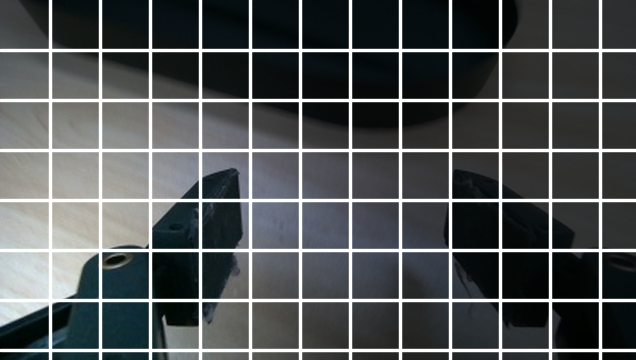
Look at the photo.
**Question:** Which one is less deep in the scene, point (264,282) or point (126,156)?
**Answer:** point (264,282)

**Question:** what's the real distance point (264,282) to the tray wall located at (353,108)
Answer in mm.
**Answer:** 81

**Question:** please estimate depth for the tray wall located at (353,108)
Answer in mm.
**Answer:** 143

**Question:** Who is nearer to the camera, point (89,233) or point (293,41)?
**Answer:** point (89,233)

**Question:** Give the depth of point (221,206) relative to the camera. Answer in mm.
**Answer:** 82

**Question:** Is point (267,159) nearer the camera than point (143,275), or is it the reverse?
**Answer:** point (143,275)

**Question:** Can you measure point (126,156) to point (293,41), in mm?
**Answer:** 109

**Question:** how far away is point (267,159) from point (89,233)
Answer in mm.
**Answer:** 74

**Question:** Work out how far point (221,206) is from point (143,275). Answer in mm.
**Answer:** 26

